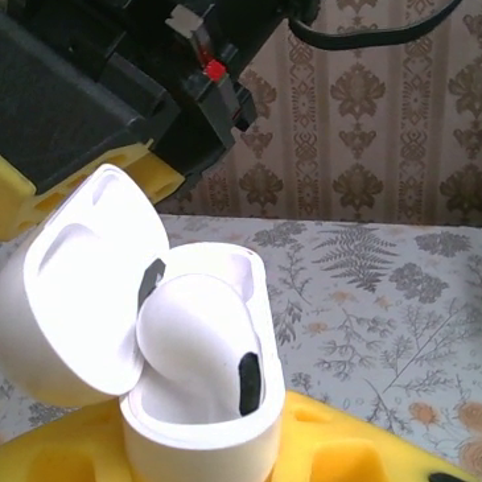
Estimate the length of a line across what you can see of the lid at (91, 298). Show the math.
True size ≈ 2.0 cm
Endpoints: (31, 241), (136, 341)
Size in pixels = √((136 - 31)² + (341 - 241)²) = 145 px
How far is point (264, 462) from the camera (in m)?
0.062
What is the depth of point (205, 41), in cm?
14.9
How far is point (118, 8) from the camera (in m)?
0.142
